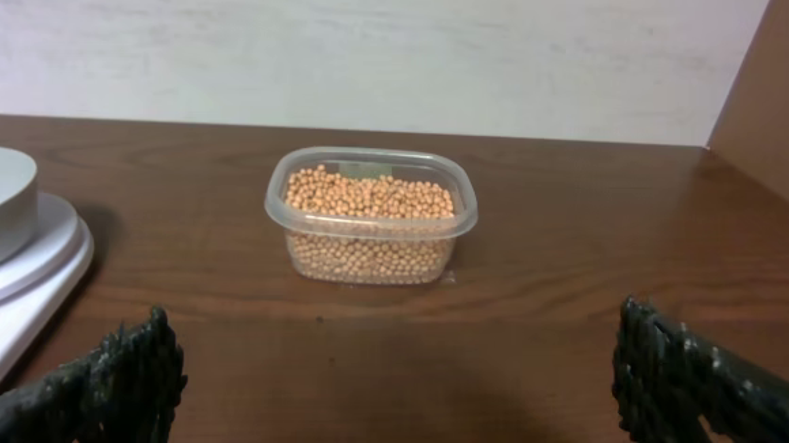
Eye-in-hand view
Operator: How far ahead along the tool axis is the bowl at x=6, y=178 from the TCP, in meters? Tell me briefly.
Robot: About 0.223 m.
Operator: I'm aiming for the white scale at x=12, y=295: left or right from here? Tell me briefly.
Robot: Left, judging by the image.
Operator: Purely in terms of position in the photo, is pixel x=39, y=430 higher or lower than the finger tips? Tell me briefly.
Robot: Pixel x=39, y=430 is lower in the photo.
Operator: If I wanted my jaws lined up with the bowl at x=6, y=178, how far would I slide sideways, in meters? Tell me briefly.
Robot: It comes to 0.281 m to the left.
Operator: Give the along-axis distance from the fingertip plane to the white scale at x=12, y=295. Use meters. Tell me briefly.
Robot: 0.153 m more.
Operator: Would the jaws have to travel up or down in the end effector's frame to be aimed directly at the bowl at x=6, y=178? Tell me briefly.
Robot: Move down.
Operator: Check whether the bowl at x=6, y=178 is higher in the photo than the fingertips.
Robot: Yes.
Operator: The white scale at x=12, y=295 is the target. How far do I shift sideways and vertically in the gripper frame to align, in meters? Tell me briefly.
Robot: It's 0.240 m to the left and 0.102 m down.
